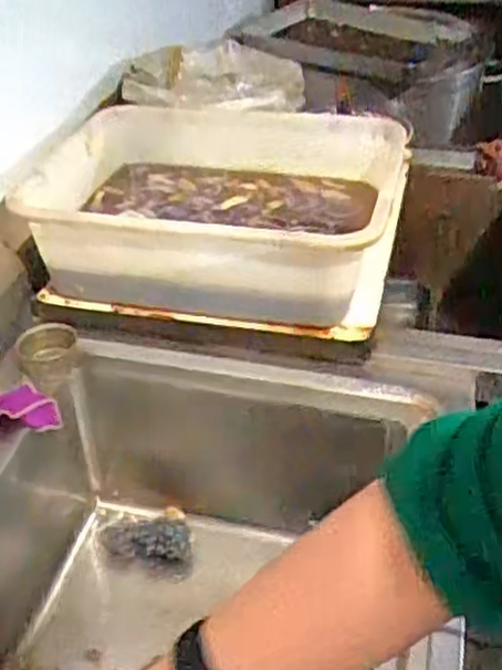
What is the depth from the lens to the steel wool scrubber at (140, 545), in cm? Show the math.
Edges: (98, 538), (192, 552)
True span across the line of sight ~ 12.5 cm
Span in the image = sqrt((192 - 98)**2 + (552 - 538)**2) = 95 px
Focal length ~ 790 px
Distance = focal length * true span / span in the image = 790 * 12.5 / 95 = 103.9 cm
